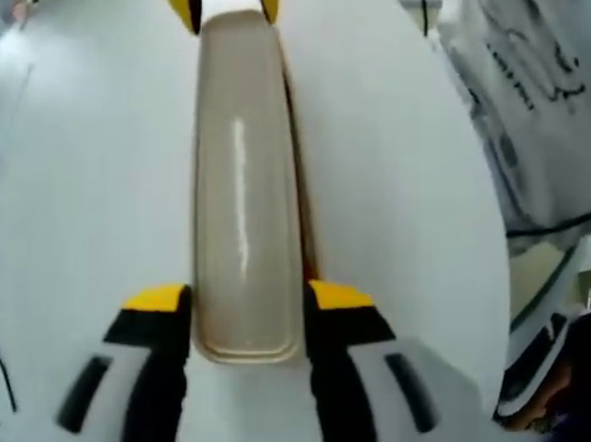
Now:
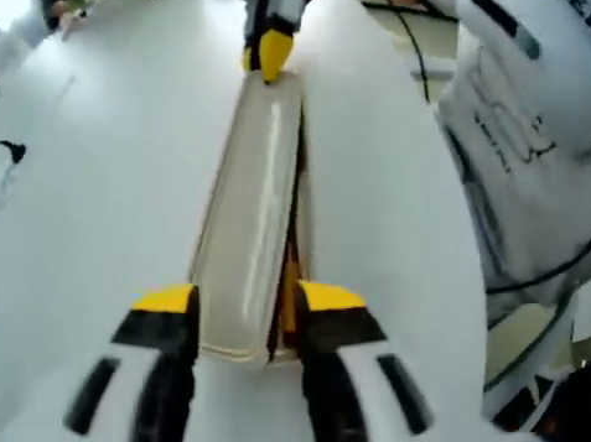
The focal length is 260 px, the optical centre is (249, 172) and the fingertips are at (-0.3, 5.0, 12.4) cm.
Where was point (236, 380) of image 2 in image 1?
[240, 376]
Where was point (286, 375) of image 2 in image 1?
[293, 370]
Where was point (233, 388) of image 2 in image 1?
[238, 384]
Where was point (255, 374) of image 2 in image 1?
[260, 370]
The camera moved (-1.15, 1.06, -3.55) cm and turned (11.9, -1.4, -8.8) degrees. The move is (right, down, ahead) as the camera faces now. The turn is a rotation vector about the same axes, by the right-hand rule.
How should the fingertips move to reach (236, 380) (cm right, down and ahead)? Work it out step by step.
Same point in image 1: (240, 376)
Lens distortion: noticeable, but triangulation still works here
Corrected for the turn = (240, 376) rotated by (-11.9, 1.4, 8.8) degrees = (202, 477)
Parallax in y = 477 − 380 = 97 px
Pixels from centre = 477 − 172 = 305 px
Depth = (focal length × move down − pixels from centre × move ahead) / parallax = (260 × 1.06 − 305 × (-3.55)) / 97 = (275.6 − (-1082.75)) / 97 = 1358.35 / 97 = 14.0 cm
Right of the camera ≈ -1.0 cm
Down from the camera ≈ 14.8 cm
From the fingertips = (right, down, depth) − fingertips = (-1.0, 14.8, 14.0) − (-0.3, 5.0, 12.4) = (-0.7, 9.8, 1.6) cm
Between the fingers? no
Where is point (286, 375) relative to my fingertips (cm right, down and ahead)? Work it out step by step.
Same point in image 1: (293, 370)
Lens distortion: noticeable, but triangulation still works here
Corrected for the turn = (293, 370) rotated by (-11.9, 1.4, 8.8) degrees = (267, 480)
Parallax in y = 480 − 375 = 105 px
Pixels from centre = 480 − 172 = 308 px
Depth = (focal length × move down − pixels from centre × move ahead) / parallax = (260 × 1.06 − 308 × (-3.55)) / 105 = (275.6 − (-1093.4)) / 105 = 1369 / 105 = 13.0 cm
Right of the camera ≈ 2.4 cm
Down from the camera ≈ 13.3 cm
From the fingertips = (right, down, depth) − fingertips = (2.4, 13.3, 13.0) − (-0.3, 5.0, 12.4) = (2.7, 8.3, 0.6) cm
Between the fingers? no
